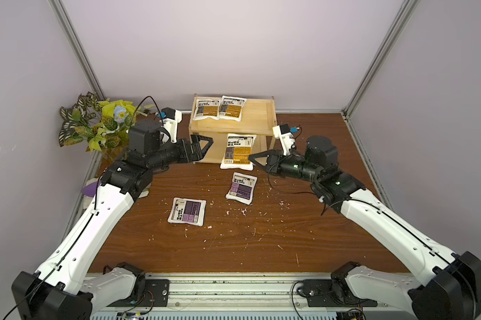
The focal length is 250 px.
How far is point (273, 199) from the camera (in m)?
0.950
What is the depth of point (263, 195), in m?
0.960
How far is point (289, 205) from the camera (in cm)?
93.5
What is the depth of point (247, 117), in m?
0.914
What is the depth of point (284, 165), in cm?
65.3
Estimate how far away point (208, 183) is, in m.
0.992
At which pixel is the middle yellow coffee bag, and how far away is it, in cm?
(231, 107), 93.0 cm
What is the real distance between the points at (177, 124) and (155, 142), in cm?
11.1
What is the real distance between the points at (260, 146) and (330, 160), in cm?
51.7
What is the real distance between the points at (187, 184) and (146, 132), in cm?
51.4
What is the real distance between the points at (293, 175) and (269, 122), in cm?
30.9
